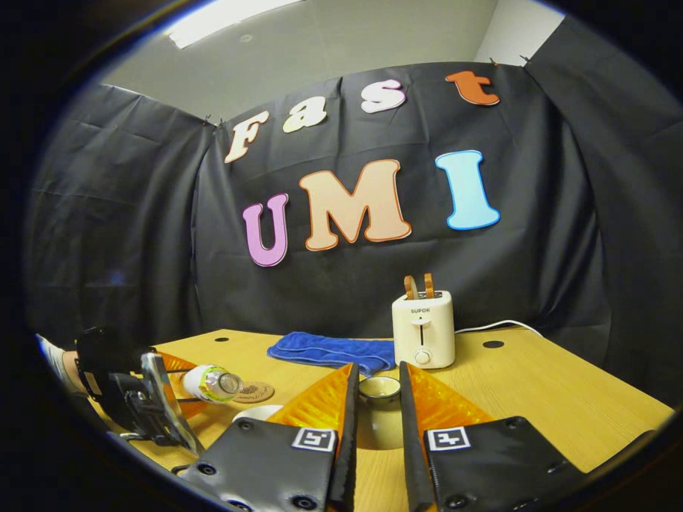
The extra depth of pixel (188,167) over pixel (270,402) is 0.80 m.
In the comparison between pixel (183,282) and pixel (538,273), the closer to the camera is pixel (538,273).
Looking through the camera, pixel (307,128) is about 0.99 m away.
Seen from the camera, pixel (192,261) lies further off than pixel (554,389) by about 0.89 m.
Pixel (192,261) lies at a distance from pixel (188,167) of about 0.64 m.
